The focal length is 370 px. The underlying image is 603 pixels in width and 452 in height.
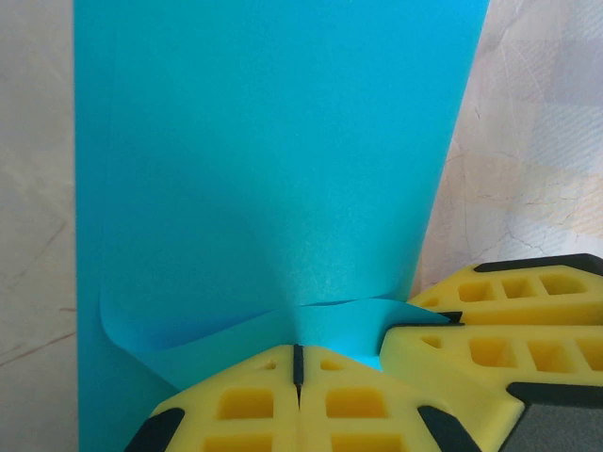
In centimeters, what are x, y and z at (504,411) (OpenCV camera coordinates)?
(4.5, 4.0, 7.8)

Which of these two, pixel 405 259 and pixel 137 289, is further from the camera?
pixel 405 259

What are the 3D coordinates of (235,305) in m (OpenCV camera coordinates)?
(-0.013, 0.016, 0.077)

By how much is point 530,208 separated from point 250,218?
0.541ft

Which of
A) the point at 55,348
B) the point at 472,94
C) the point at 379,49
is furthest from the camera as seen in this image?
the point at 472,94

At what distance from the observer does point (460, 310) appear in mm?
110

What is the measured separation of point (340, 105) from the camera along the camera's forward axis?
0.079m

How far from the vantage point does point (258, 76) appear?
65 mm

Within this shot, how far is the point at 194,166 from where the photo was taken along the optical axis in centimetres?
6.3

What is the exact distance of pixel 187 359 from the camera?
0.073 metres

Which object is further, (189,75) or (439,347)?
(439,347)

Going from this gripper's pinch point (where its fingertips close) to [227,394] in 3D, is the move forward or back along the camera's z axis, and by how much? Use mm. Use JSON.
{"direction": "back", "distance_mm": 23}

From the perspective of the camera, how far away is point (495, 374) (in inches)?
3.34

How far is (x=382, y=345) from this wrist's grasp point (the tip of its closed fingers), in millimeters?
32

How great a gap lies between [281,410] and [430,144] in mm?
80

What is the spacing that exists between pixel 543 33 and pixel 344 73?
0.102 metres

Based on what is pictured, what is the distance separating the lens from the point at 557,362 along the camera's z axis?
0.292ft

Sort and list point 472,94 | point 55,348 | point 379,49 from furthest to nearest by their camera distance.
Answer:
point 472,94, point 379,49, point 55,348

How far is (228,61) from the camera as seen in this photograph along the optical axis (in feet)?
0.199

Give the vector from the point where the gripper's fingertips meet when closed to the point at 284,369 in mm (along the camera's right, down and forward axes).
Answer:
(-3, -6, -16)

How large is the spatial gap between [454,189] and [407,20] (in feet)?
0.196

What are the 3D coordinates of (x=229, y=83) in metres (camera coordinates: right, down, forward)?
(-0.011, -0.024, 0.062)

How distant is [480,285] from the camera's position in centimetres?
12.0

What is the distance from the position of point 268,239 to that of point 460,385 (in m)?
0.058

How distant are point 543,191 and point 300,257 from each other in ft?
0.528

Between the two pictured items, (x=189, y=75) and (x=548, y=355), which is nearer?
(x=189, y=75)

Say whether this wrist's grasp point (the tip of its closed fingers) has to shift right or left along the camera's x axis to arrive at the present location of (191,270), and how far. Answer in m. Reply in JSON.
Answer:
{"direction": "left", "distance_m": 0.020}
